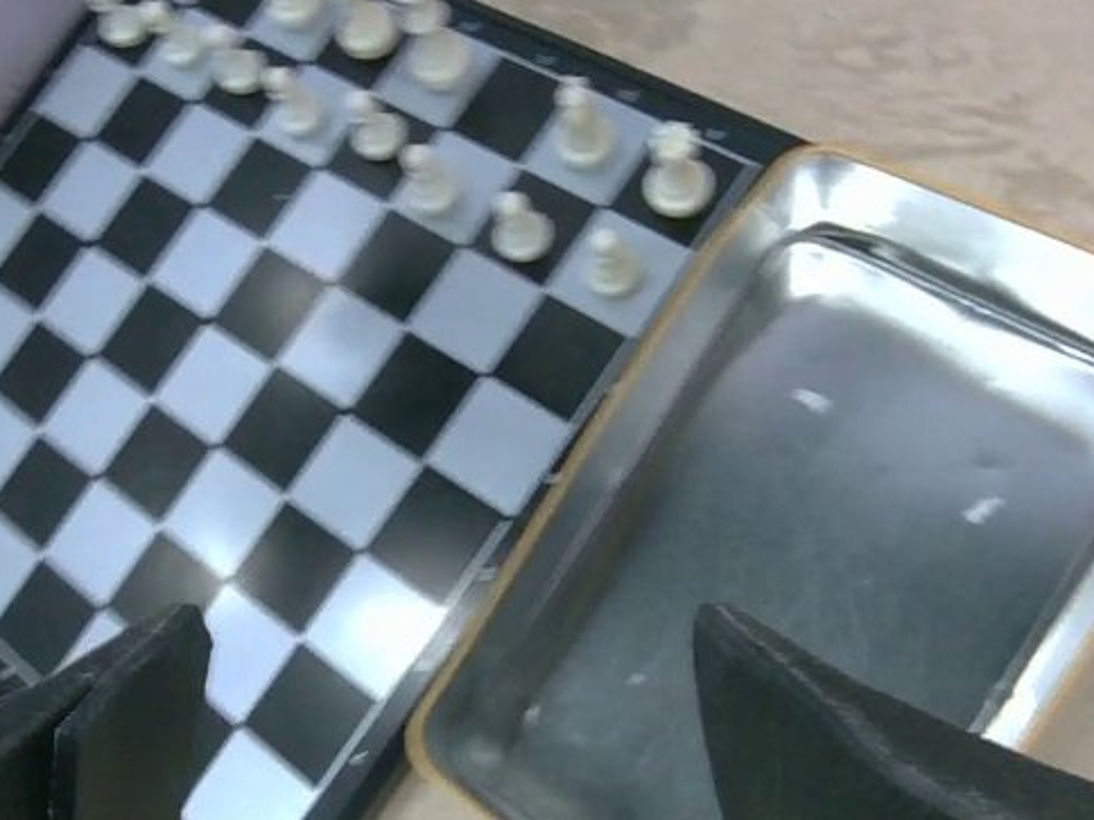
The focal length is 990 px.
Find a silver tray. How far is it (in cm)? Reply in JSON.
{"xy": [903, 428], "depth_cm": 27.2}
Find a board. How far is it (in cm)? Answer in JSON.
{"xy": [204, 385], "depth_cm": 32.2}
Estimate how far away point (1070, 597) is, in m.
0.244
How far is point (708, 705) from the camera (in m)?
0.141
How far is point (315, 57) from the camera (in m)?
0.343
